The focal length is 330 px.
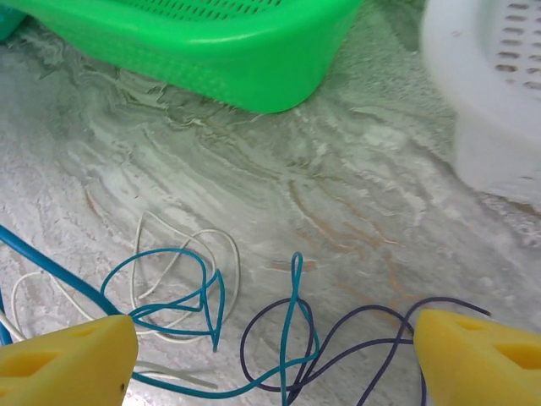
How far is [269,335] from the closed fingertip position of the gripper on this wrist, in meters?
0.080

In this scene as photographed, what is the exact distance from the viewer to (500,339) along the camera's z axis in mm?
71

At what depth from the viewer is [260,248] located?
183mm

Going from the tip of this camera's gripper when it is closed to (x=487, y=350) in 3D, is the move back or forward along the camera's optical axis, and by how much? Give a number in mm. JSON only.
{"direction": "back", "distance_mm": 26}

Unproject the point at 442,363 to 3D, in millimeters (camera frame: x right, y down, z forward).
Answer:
(42, 39, 81)

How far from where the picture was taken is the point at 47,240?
20.7cm

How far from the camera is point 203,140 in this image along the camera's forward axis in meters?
0.213

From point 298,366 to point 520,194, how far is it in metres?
0.133

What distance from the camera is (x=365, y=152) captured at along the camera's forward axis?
0.192 metres

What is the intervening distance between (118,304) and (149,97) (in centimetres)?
14.1

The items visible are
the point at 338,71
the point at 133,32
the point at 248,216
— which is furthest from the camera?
the point at 338,71

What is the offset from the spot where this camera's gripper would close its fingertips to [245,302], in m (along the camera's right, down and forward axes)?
(-0.015, 0.017, 0.081)

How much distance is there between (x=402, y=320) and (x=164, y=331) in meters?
0.123

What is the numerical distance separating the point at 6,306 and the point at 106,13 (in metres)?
0.180

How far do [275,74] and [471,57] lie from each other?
0.089 metres

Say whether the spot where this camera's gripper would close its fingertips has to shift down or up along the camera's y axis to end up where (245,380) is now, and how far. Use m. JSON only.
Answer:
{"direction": "down", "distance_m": 0.052}

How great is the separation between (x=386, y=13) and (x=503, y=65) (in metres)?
0.083

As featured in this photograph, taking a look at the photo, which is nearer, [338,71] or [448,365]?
[448,365]

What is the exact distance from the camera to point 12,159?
235 millimetres

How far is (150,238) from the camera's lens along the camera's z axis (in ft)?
0.642

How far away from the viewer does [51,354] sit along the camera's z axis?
2.78 inches

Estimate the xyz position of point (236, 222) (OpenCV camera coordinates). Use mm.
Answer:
(-20, 11, 191)

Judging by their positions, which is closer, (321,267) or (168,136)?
(321,267)

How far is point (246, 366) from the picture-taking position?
0.536 ft

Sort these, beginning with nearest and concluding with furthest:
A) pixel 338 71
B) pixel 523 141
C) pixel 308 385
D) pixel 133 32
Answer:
pixel 523 141 < pixel 133 32 < pixel 308 385 < pixel 338 71

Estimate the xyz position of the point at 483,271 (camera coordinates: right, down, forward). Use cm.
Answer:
(10.4, 3.3, 16.1)

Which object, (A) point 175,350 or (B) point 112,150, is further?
(B) point 112,150
